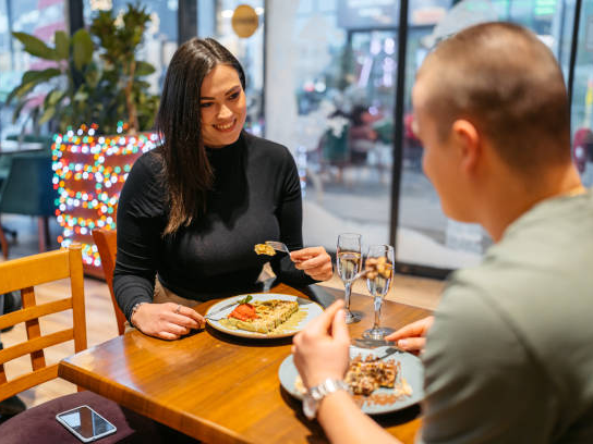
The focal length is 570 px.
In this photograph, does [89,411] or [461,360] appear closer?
[461,360]

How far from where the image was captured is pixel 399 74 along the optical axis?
4.20m

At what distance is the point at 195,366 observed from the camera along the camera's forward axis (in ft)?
3.91

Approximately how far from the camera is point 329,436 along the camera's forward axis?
33.1 inches

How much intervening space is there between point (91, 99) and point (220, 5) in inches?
55.8

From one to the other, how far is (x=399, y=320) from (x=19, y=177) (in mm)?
4251

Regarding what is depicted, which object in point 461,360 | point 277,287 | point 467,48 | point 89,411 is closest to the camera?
point 461,360

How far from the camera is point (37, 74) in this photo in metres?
4.48

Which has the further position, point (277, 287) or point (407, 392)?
point (277, 287)

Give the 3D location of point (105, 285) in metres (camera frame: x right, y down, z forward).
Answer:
(-1.40, 0.47, 4.20)

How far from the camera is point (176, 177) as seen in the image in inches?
68.6

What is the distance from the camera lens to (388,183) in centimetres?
447

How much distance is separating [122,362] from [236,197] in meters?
0.75

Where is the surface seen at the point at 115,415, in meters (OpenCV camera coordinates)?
(-0.47, 0.50, 1.47)

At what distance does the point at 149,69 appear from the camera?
450 centimetres

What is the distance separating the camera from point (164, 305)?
140 centimetres

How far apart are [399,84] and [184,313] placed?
3276 millimetres

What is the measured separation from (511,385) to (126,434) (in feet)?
3.54

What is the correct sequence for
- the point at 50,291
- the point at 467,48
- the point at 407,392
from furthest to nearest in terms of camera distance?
the point at 50,291 > the point at 407,392 > the point at 467,48

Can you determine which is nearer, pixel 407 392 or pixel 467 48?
pixel 467 48

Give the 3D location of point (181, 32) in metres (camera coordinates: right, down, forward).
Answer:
(-1.03, -1.71, 5.14)

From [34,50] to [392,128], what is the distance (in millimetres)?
2822

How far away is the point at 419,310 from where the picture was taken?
1515mm
